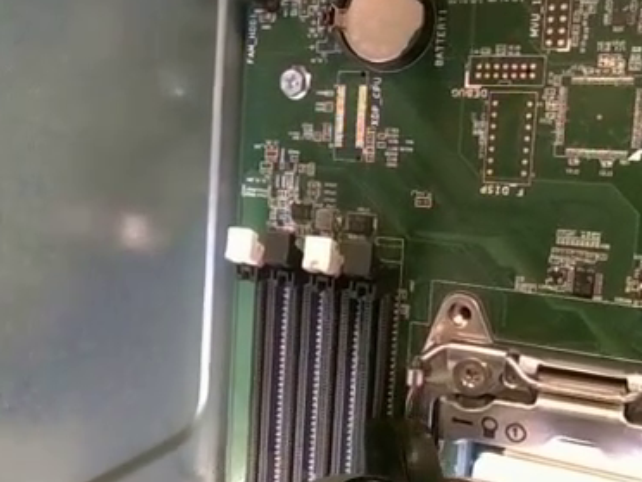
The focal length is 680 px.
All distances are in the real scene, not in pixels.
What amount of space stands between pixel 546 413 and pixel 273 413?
6.9 cm

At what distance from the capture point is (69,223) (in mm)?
135

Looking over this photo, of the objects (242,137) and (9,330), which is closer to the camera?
(9,330)

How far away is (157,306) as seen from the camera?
0.162 meters

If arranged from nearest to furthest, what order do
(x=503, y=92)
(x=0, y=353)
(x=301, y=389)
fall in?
(x=0, y=353)
(x=503, y=92)
(x=301, y=389)

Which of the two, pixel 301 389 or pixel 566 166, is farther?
pixel 301 389

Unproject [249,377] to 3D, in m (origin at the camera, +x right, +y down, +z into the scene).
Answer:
(-0.019, 0.035, 0.179)

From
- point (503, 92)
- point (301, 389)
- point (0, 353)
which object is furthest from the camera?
point (301, 389)

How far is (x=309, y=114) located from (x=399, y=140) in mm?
25

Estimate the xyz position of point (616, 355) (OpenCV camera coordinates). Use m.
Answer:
(0.062, 0.024, 0.141)

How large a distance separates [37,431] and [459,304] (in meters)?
0.092

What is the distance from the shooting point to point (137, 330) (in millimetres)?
156

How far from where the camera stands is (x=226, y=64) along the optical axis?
0.568 ft

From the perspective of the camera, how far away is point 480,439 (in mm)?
147

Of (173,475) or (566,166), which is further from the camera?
(173,475)

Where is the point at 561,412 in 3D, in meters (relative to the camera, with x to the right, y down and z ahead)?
(0.050, 0.036, 0.140)

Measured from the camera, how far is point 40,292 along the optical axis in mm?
131

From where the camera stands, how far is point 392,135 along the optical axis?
16.0 cm

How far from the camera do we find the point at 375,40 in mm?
154

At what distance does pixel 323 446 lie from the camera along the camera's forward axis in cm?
17.1

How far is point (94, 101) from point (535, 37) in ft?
0.305

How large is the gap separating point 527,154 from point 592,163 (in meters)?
0.014

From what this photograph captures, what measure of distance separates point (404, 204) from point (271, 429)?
0.068 metres
